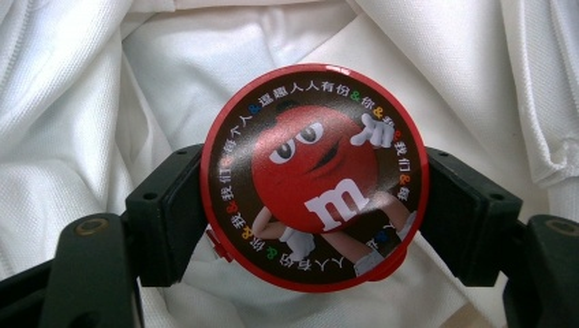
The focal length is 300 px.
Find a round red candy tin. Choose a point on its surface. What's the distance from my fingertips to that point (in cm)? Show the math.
Where the fingertips would meet: at (314, 183), depth ≈ 11.4 cm
Round red candy tin: at (314, 164), depth ≈ 7.6 cm
Ahead = object depth − fingertip depth = 7.6 − 11.4 = -3.8 cm
Right of the fingertips ≈ -0.3 cm
Down from the fingertips ≈ -0.7 cm
Total distance = √(ahead² + right² + down²) = √((-3.8)² + (-0.3)² + (-0.7)²) = 3.9 cm
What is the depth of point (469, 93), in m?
0.130
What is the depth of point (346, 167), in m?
0.076
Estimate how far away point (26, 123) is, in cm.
10.8
